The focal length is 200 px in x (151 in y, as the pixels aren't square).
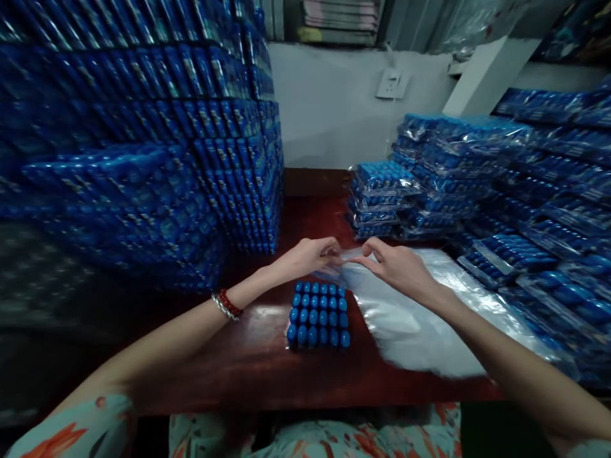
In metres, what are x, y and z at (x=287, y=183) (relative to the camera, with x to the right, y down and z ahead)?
(-0.092, -0.315, 1.037)

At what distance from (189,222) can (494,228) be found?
800mm

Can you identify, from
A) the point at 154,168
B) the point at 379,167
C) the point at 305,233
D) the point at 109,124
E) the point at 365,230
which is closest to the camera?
the point at 154,168

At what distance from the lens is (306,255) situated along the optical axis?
28.9 centimetres

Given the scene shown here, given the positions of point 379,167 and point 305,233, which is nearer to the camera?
point 379,167

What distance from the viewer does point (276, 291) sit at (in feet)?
1.992

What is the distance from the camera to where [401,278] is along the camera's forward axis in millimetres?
255

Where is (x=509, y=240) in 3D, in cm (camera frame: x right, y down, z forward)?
(52.8, 3.8, 51.1)

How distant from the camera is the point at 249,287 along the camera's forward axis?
26.6 centimetres

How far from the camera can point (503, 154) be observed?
439mm

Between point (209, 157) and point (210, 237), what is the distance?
0.229 metres

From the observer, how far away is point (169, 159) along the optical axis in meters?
0.323

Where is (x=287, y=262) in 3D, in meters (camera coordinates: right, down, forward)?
(-0.024, 0.063, 0.284)

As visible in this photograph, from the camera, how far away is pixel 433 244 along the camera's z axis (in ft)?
2.293

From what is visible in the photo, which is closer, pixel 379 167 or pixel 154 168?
pixel 154 168

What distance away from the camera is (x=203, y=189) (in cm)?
43.7

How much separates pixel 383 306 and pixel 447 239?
0.403 metres

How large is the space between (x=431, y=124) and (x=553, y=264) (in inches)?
20.81

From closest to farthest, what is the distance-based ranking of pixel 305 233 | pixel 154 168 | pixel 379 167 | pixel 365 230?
pixel 154 168, pixel 379 167, pixel 365 230, pixel 305 233

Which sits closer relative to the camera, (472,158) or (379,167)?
(472,158)

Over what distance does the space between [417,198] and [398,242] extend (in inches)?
8.11

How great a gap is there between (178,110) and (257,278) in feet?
1.233

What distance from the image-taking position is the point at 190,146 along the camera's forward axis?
37.3 centimetres
